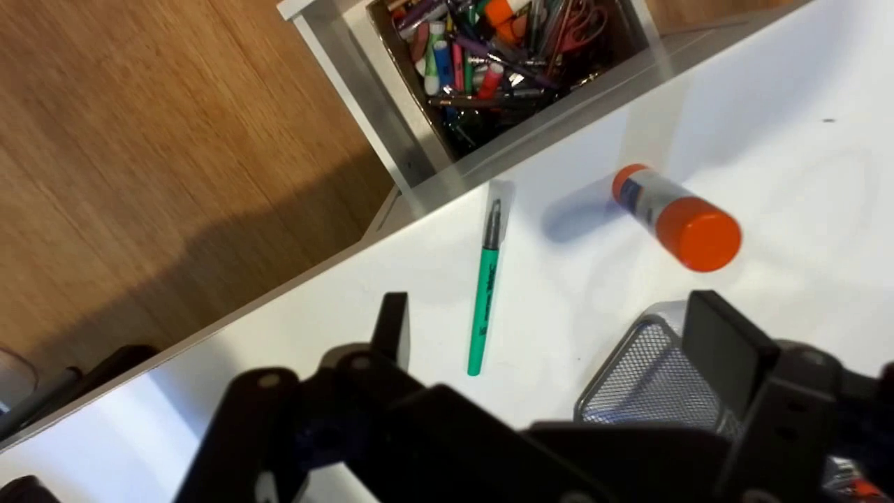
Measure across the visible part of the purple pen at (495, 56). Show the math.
True size: about 13.1 cm
Edge pixels: (452, 37), (558, 86)
Size in pixels = sqrt((558 - 452)^2 + (86 - 37)^2) = 117 px
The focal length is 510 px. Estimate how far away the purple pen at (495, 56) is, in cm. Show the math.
Distance from the camera = focal length * true size / size in pixels = 510 * 13.1 / 117 = 57.1 cm
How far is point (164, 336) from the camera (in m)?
1.234
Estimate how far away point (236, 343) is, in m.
0.356
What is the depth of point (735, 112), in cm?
28.8
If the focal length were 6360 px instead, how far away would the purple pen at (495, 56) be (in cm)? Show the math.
Distance from the camera = focal length * true size / size in pixels = 6360 * 13.1 / 117 = 712.1 cm
